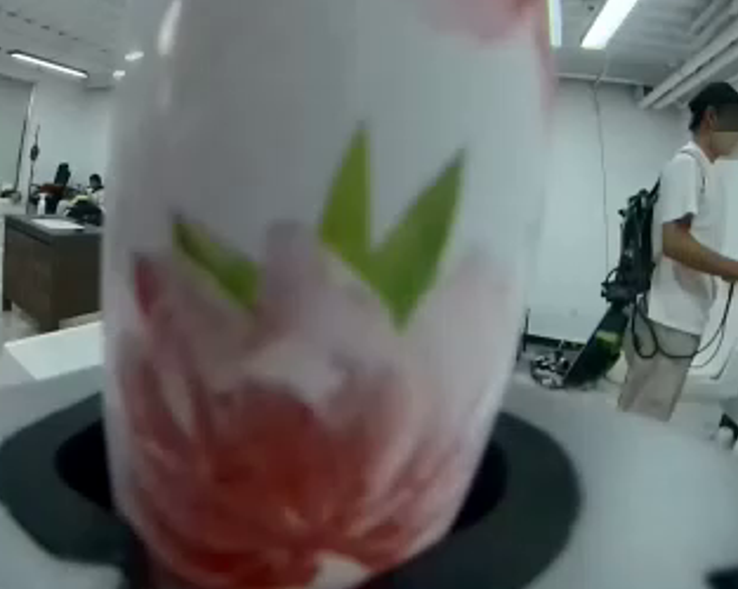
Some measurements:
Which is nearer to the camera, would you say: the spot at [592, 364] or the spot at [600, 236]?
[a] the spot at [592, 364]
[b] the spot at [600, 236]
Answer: a
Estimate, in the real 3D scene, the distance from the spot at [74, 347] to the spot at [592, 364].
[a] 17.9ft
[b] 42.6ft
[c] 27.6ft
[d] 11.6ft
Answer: d
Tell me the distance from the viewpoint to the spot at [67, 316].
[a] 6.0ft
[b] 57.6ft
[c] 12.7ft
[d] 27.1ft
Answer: a
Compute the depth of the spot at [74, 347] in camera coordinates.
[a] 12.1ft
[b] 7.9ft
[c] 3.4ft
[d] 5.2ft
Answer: c
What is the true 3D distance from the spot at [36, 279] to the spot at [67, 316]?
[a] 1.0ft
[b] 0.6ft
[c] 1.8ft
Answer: a
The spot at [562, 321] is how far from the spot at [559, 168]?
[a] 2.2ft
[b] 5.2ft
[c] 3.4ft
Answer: b
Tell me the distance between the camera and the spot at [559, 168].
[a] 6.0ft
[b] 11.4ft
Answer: b
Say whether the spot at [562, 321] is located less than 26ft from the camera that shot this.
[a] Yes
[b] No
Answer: a
